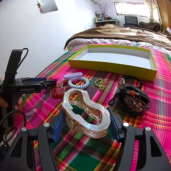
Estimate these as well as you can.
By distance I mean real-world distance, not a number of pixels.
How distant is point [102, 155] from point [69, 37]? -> About 192.7 centimeters.
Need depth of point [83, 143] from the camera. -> About 10.6 centimeters.
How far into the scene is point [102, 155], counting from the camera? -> About 8.4 centimeters.
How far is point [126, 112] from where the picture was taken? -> About 12.6 centimeters.
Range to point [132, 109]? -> About 11.4 centimeters.
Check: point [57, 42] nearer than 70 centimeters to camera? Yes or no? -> No.
